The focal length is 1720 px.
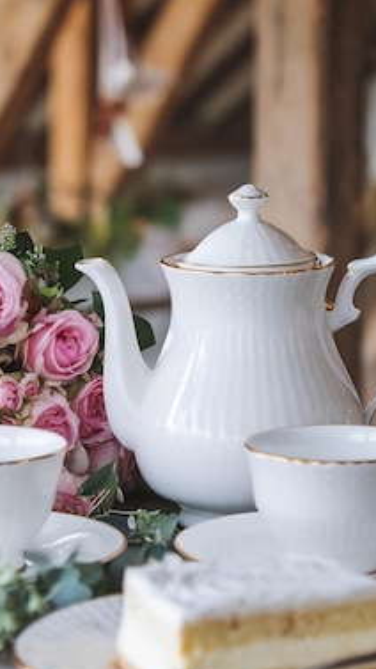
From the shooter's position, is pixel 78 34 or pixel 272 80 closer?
pixel 272 80

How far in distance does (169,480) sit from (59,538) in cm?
12

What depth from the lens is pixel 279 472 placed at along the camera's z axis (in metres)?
1.12

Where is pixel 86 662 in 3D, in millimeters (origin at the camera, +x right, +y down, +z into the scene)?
(-58, 187, 987)

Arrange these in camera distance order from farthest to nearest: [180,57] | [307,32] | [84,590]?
[180,57], [307,32], [84,590]

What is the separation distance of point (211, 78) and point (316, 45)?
22.6ft

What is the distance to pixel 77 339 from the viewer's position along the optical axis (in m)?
1.39

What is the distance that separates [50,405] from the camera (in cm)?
136

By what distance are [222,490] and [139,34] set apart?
7.96m

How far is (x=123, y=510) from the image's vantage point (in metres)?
1.41

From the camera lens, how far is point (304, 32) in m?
3.20

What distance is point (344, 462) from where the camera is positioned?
1.10m

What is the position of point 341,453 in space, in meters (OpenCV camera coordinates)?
(0.11, 0.08, 1.19)

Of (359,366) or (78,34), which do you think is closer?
(359,366)

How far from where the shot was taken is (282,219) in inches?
130

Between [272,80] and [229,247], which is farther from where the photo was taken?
[272,80]

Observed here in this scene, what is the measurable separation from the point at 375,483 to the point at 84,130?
552 cm

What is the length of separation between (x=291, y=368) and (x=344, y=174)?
207 cm

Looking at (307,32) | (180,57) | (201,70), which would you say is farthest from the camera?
(201,70)

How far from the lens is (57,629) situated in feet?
3.39

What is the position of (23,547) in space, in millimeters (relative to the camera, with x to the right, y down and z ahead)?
(-110, 143, 1157)

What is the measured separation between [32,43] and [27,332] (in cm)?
196

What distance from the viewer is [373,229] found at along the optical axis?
9.14 meters
